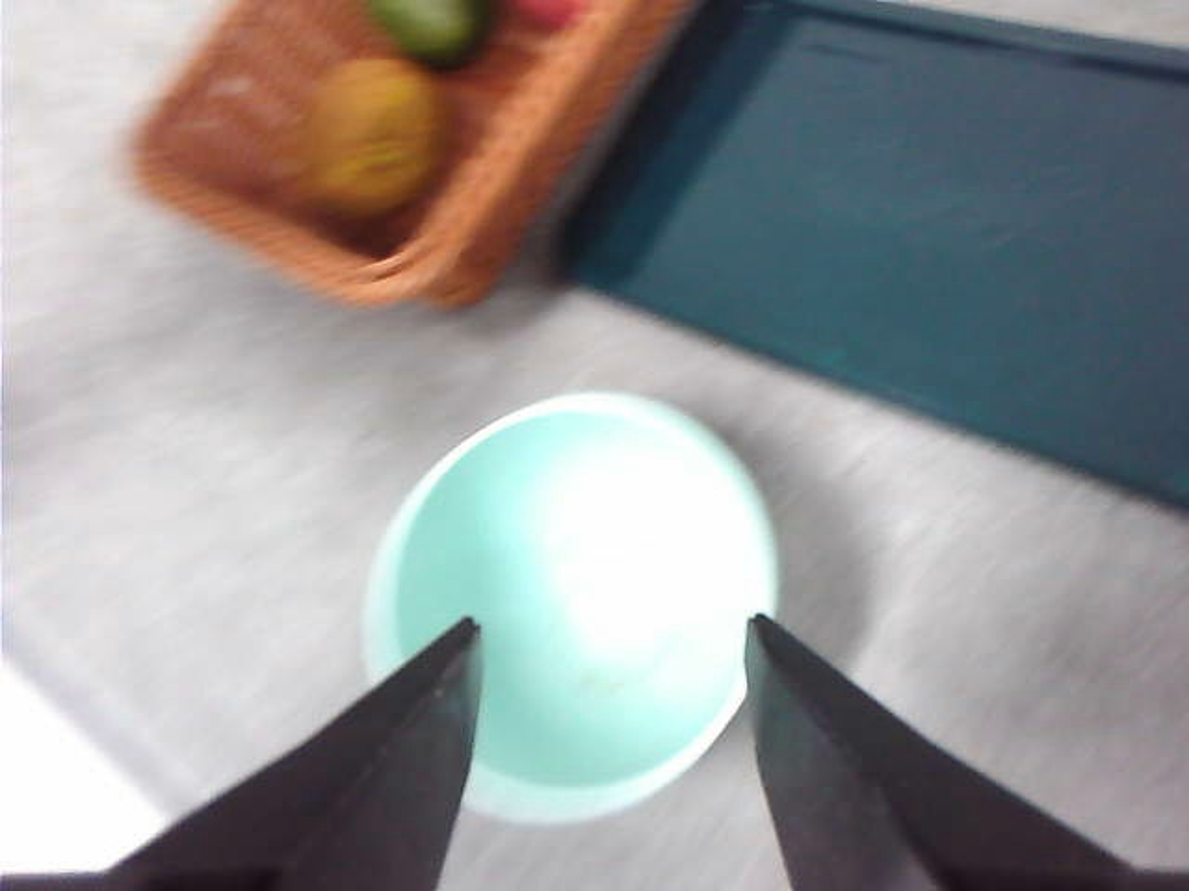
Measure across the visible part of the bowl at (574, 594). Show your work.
Actual size ≈ 11.6 cm
Edges: (461, 446), (697, 758)
Size in the image = √((697 − 461)² + (758 − 446)²) = 391 px
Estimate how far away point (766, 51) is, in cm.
35.5
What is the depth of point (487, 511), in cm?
27.7
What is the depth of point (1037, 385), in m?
0.268
